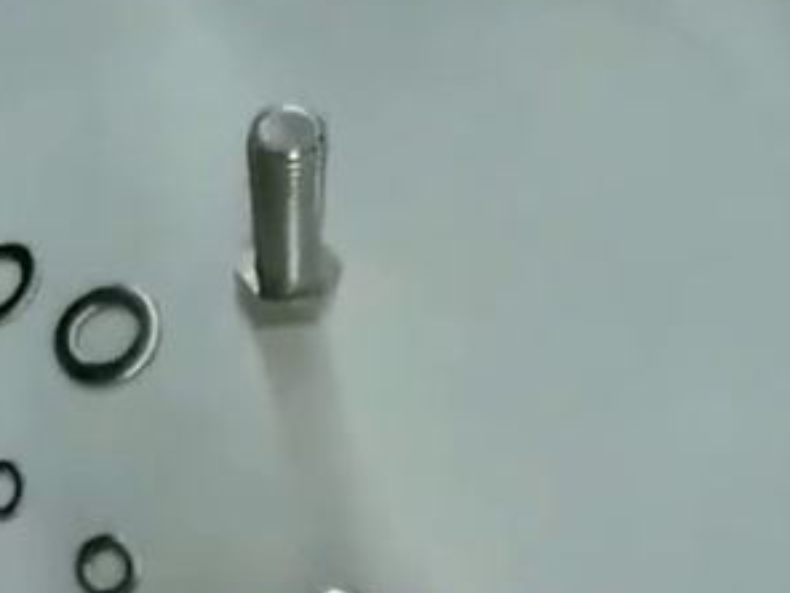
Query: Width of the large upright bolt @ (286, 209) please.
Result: Around 1.9 cm, I'd say.
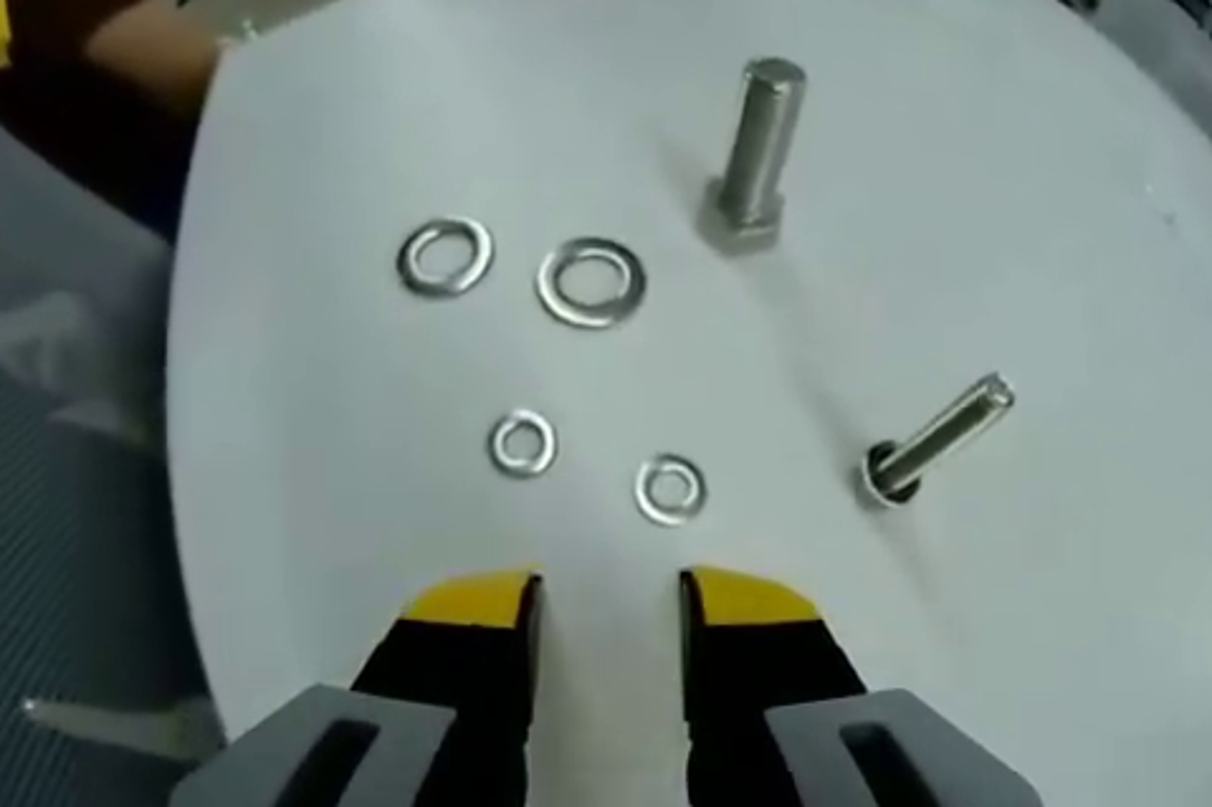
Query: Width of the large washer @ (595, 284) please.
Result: Around 3.6 cm, I'd say.
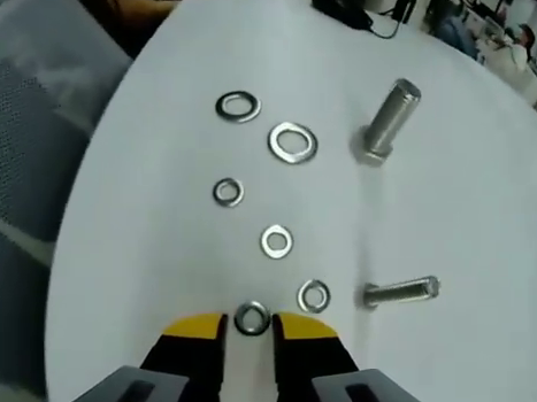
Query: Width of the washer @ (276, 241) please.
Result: Around 2.0 cm, I'd say.
